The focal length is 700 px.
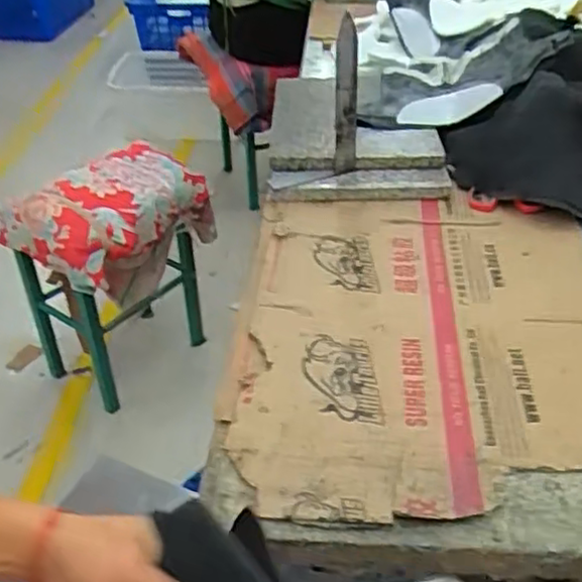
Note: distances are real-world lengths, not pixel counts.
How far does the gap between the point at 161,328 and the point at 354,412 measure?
1.177 m

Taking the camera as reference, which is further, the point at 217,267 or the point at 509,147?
the point at 217,267

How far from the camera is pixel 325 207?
1.132 meters

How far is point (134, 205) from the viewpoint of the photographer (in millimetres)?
1517

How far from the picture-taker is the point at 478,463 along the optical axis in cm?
70.9

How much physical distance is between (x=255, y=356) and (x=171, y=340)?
3.428 ft

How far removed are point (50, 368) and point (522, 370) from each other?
4.380 ft

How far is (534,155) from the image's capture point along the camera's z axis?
1104mm

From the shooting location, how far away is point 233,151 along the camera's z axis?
2419 mm

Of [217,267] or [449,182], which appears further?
[217,267]

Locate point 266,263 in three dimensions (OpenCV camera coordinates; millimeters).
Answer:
(-34, -38, 994)

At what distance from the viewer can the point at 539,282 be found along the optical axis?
3.110ft

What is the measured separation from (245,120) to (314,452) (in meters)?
1.565

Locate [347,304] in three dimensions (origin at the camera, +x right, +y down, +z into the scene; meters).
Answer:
(0.075, 0.017, 0.924)

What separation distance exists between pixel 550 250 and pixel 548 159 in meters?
0.167

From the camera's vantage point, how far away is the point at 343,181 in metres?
1.139

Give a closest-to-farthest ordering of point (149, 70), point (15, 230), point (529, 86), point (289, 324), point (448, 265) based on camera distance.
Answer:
point (289, 324) < point (448, 265) < point (529, 86) < point (15, 230) < point (149, 70)

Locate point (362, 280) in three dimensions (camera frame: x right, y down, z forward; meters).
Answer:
(0.098, -0.014, 0.962)

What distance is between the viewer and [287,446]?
2.387 ft

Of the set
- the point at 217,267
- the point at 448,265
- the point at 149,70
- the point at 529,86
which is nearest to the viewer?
the point at 448,265

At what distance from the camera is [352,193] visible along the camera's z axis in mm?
1134

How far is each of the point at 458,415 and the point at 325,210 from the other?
46.9 centimetres

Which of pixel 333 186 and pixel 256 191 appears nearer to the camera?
pixel 333 186
